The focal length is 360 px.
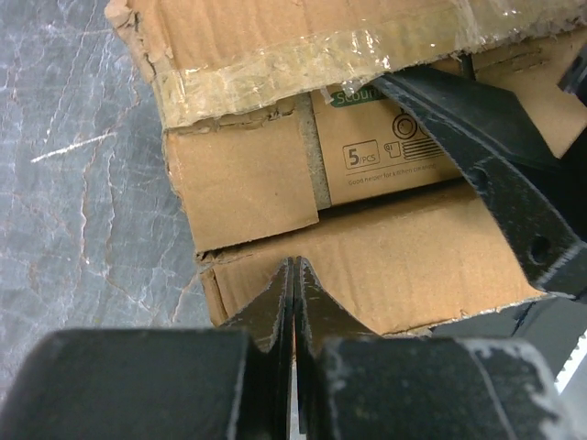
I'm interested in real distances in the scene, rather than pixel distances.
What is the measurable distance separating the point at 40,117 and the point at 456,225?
0.300 meters

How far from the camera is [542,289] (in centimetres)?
10.4

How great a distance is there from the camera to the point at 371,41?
142mm

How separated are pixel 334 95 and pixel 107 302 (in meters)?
0.236

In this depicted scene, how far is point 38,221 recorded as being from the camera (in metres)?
0.275

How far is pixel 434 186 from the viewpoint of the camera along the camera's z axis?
0.603 ft

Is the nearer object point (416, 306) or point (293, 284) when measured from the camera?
point (293, 284)

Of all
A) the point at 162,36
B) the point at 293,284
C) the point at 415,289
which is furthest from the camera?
the point at 415,289

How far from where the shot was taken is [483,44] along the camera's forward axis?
14.5 cm

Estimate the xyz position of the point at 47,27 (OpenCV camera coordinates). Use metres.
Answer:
(-0.189, -0.145, 0.267)

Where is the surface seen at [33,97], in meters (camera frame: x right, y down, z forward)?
(-0.201, -0.094, 0.270)

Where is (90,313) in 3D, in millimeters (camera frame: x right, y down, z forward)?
(-165, 73, 282)

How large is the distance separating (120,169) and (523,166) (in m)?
0.267

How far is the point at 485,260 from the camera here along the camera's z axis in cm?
15.4

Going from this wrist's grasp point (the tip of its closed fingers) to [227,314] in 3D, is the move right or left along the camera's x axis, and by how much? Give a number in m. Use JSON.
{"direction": "left", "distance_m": 0.028}

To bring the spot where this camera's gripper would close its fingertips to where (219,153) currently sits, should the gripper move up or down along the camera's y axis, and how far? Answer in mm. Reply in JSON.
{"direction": "up", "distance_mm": 47}

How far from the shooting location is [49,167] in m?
0.274

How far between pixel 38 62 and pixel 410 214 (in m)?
0.294

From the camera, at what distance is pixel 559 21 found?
0.141 m

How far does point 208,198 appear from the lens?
15.1 centimetres

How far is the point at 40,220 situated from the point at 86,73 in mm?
118

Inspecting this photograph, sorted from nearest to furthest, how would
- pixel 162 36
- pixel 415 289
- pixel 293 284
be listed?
pixel 293 284, pixel 162 36, pixel 415 289

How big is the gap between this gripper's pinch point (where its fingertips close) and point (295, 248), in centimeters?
0.8

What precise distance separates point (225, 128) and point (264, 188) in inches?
1.18

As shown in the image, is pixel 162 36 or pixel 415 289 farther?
pixel 415 289

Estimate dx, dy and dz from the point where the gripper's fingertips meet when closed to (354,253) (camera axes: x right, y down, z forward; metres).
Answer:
(0.026, -0.005, 0.006)
